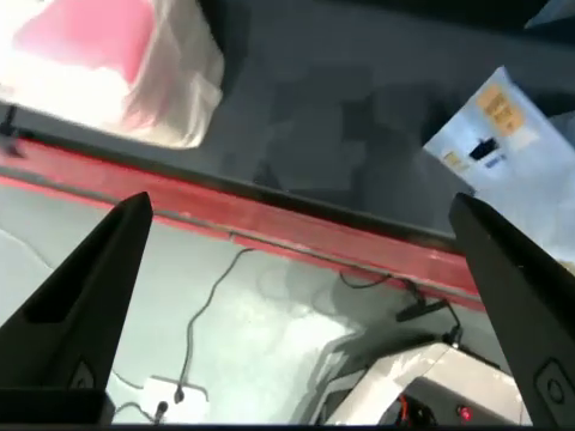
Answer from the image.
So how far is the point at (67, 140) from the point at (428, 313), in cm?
roughly 98.1cm
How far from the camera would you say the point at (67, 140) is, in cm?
It's about 25.7cm away.
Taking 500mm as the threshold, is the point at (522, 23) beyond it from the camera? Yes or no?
No.
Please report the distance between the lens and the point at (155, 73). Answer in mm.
Maybe 174mm.
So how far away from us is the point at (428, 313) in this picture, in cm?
Its depth is about 103.8cm.
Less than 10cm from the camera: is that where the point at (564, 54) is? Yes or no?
No.
